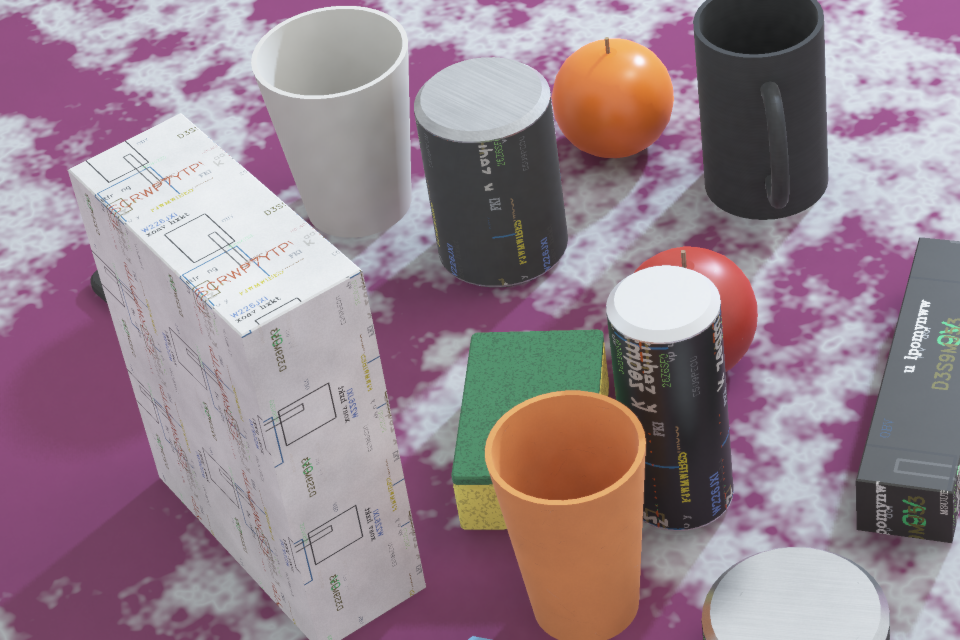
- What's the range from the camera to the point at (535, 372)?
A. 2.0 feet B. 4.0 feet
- B
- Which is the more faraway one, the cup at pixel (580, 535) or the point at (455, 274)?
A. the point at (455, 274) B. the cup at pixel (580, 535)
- A
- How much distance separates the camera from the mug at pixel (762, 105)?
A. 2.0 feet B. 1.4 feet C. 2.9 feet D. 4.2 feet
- D
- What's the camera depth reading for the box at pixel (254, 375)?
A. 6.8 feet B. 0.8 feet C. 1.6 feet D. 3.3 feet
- D
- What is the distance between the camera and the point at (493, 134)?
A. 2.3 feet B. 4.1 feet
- B
